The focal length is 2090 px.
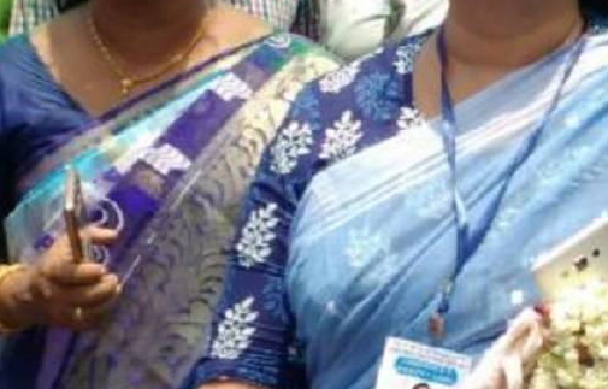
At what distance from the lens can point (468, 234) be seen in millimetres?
2465

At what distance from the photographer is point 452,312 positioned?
2436 millimetres

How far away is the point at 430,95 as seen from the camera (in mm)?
2633

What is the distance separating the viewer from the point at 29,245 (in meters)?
3.65

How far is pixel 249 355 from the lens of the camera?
2.68 meters

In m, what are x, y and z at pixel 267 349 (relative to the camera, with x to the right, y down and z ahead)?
(-0.05, 0.20, 2.68)

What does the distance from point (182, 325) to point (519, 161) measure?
1.22 metres

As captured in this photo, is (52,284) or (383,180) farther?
(52,284)

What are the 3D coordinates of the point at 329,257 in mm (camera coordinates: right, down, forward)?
(31, 76, 2540)

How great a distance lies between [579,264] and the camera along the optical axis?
2231 millimetres

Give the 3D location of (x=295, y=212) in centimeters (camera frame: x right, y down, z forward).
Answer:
(-1, 2, 264)

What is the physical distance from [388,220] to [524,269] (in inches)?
7.5

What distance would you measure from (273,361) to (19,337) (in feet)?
3.96

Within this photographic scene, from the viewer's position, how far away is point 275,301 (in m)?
2.67

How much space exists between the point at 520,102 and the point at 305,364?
45 cm

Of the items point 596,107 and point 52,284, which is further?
point 52,284

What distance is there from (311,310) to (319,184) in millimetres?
157

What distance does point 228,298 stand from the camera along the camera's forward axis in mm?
2705

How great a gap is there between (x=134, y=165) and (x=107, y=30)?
12.3 inches

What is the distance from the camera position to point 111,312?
11.9 ft
